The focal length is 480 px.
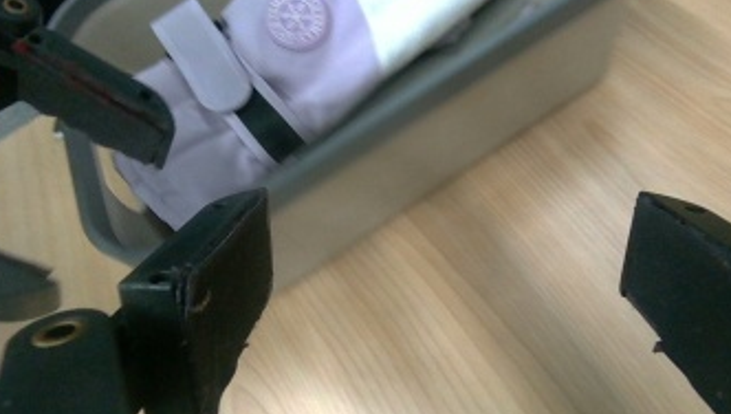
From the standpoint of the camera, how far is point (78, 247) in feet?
1.012

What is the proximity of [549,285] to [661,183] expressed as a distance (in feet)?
0.244

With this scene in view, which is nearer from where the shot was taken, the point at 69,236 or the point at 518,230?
the point at 518,230

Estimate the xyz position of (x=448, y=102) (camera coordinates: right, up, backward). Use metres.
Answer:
(0.034, 0.042, -0.190)

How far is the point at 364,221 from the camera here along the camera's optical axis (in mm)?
237

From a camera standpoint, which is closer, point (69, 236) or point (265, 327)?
point (265, 327)

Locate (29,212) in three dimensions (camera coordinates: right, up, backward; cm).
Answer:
(-22.3, -0.3, -33.4)

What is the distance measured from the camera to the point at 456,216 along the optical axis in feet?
0.801

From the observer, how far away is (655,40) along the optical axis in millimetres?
252

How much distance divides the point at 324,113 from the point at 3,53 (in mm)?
124

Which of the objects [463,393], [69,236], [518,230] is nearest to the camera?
[463,393]

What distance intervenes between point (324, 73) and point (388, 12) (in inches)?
1.65

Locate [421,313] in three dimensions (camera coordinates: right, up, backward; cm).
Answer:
(2.7, -5.1, -22.9)

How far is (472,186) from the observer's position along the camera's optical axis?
0.815 feet

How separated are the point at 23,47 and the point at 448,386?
19.1 centimetres

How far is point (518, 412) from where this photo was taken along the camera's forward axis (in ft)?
0.650

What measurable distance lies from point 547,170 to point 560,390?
0.106m

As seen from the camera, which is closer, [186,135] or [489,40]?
[489,40]

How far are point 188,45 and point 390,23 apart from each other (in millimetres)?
98

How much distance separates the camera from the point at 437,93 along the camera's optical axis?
0.582 ft

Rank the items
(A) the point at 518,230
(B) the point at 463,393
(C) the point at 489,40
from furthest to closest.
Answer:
(A) the point at 518,230, (B) the point at 463,393, (C) the point at 489,40

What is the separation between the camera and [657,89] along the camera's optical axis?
24.0 centimetres

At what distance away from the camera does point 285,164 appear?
0.225m
